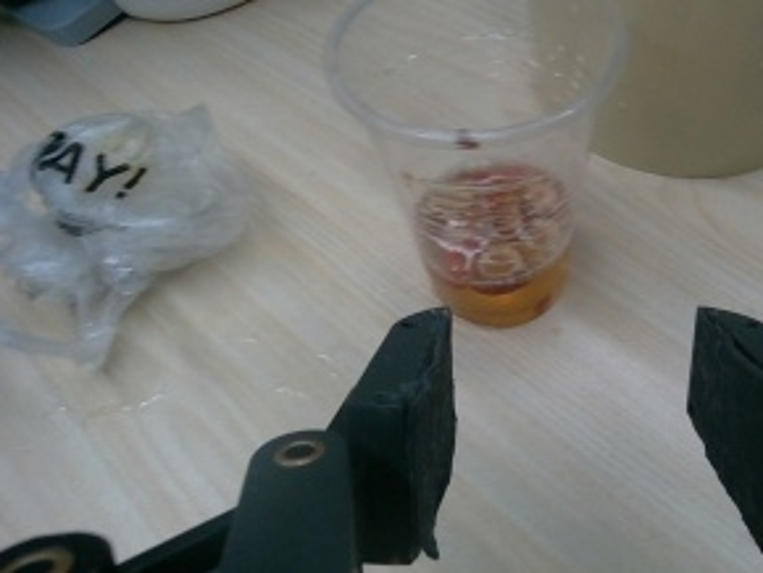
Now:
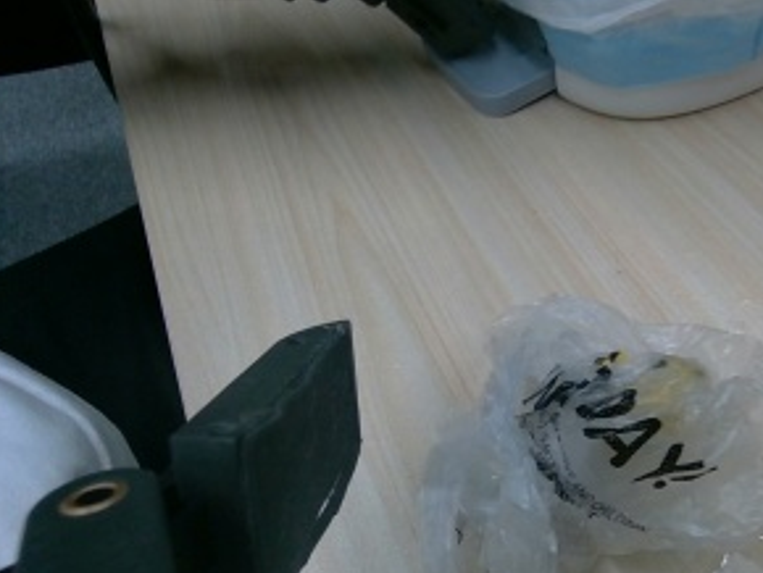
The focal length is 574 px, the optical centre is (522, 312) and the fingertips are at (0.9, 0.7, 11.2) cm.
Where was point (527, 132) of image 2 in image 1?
[105, 50]
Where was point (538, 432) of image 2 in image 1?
[40, 184]
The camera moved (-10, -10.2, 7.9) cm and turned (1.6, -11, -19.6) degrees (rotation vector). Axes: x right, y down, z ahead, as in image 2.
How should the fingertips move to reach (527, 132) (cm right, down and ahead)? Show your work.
Same point in image 1: (105, 50)
Lens distortion: small
With the camera's turn undone = (105, 50) rotated by (-1.6, 11, 19.6) degrees = (350, -1)
Shift in x = 350 − 527 = -177 px
Pixels from centre = 350 − 522 = -172 px
Depth = (focal length × move right − pixels from centre × move ahead) ÷ shift = (574 × (-10) − (-172) × 7.9) ÷ (-177) = (-5740 − (-1358.8)) ÷ (-177) = -4381.2 ÷ (-177) = 24.8 cm
Right of the camera = (x − centre x) × depth ÷ focal length = (527 − 522) × 24.8 ÷ 574 = 0.2 cm
Down from the camera = (y − centre y) × depth ÷ focal length = (132 − 312) × 24.8 ÷ 574 = -7.8 cm
From the fingertips = (right, down, depth) − fingertips = (0.2, -7.8, 24.8) − (0.9, 0.7, 11.2) = (-0.7, -8.5, 13.6) cm
If I closed now, would that point be between the fingertips? no
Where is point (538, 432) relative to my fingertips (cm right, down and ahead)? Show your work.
Same point in image 1: (40, 184)
Lens distortion: small
With the camera's turn undone = (40, 184) rotated by (-1.6, 11, 19.6) degrees = (261, 97)
Shift in y = 97 − 432 = -335 px
Pixels from centre = 97 − 312 = -215 px
Depth = (focal length × move down − pixels from centre × move ahead) ÷ shift = (574 × (-10.2) − (-215) × 7.9) ÷ (-335) = (-5854.8 − (-1698.5)) ÷ (-335) = -4156.3 ÷ (-335) = 12.4 cm
Right of the camera = (x − centre x) × depth ÷ focal length = (538 − 522) × 12.4 ÷ 574 = 0.3 cm
Down from the camera = (y − centre y) × depth ÷ focal length = (432 − 312) × 12.4 ÷ 574 = 2.6 cm
From the fingertips = (right, down, depth) − fingertips = (0.3, 2.6, 12.4) − (0.9, 0.7, 11.2) = (-0.6, 1.9, 1.2) cm
If I closed now, would that point be between the fingertips? no
